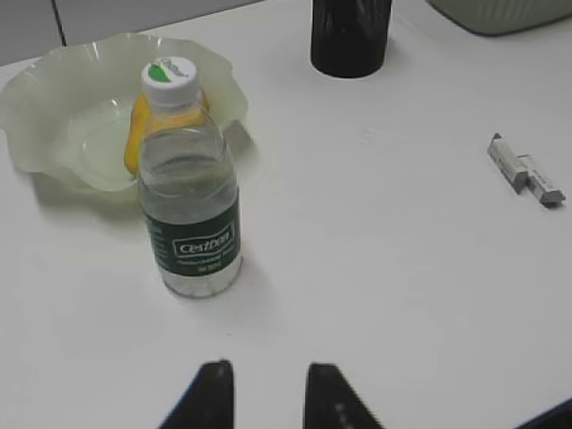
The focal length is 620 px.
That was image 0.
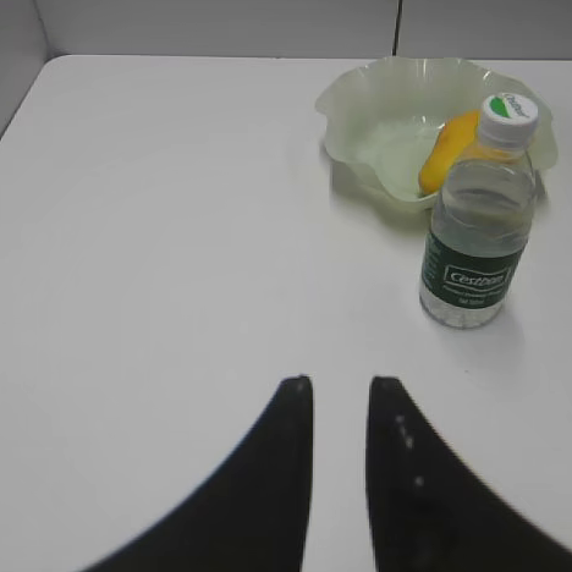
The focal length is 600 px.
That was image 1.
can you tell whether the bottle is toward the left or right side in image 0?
Left
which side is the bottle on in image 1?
Right
